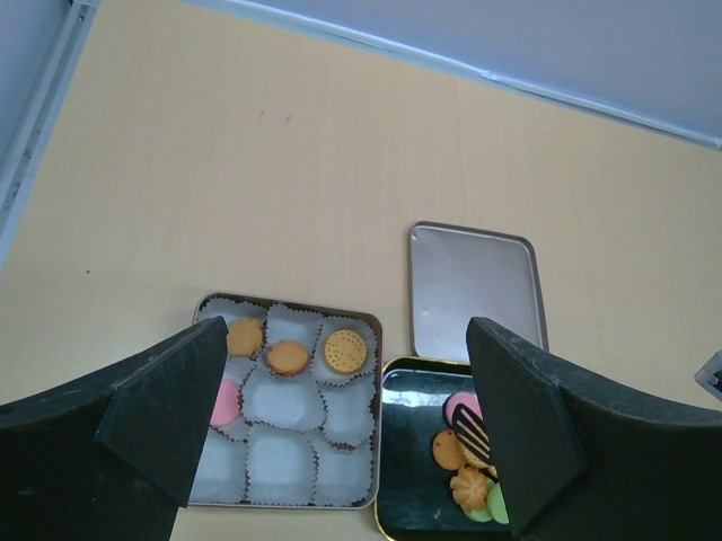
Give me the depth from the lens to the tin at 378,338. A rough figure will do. 47cm
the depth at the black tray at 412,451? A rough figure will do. 46cm
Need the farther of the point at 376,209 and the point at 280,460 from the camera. The point at 376,209
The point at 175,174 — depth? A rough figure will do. 50cm
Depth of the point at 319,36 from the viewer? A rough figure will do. 64cm
